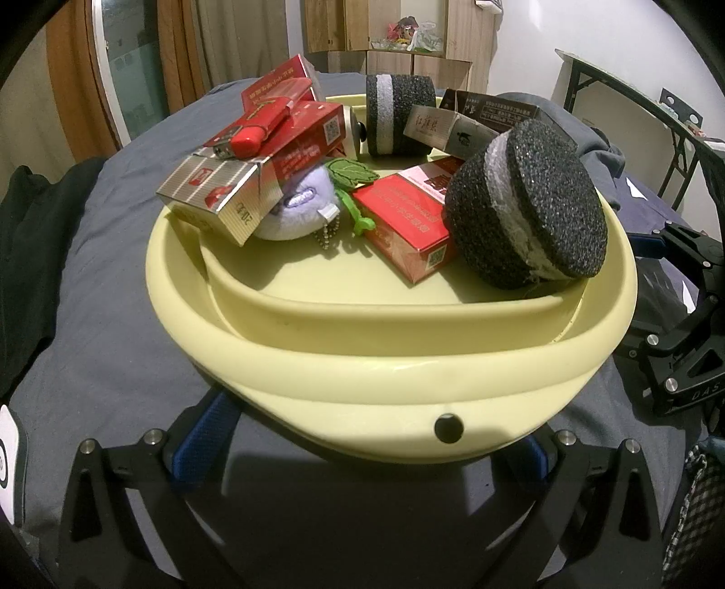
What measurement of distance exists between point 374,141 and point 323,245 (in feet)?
0.290

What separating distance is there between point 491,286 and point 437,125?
0.093 metres

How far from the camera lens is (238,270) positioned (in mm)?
120

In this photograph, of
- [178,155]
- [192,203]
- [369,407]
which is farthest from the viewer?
[178,155]

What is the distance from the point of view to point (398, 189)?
0.130 meters

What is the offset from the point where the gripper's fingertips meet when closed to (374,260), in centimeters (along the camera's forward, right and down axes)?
(0.2, 0.8, -5.2)

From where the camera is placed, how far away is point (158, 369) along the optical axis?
0.113 m

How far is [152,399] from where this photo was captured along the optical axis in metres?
0.104

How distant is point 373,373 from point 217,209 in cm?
7.8

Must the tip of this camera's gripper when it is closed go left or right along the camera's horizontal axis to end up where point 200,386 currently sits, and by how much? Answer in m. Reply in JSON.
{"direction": "left", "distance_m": 0.073}

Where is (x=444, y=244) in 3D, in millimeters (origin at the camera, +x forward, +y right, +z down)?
(116, 38, -23)

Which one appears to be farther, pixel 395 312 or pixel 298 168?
pixel 298 168

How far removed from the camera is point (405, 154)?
0.581 ft

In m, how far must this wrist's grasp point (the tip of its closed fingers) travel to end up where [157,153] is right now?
0.364

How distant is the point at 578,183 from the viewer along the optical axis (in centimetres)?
7.4

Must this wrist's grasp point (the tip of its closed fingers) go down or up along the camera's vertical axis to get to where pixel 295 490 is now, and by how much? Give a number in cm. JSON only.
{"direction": "down", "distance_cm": 3.9}

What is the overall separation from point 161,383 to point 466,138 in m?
0.202

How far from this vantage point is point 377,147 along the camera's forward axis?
0.554 ft

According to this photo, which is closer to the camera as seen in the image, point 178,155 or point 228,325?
point 228,325

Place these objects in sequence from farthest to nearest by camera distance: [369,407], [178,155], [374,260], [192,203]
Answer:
[178,155], [374,260], [192,203], [369,407]

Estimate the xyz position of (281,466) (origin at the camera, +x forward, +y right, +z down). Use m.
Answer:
(0.089, -0.029, 0.065)

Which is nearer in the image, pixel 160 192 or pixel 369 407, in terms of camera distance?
pixel 369 407

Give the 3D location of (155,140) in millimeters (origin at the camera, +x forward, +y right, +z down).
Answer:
(298, -321, -249)

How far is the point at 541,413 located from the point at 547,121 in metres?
0.147

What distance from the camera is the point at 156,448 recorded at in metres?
0.059

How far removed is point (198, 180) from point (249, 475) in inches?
4.90

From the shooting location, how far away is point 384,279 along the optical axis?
0.414 ft
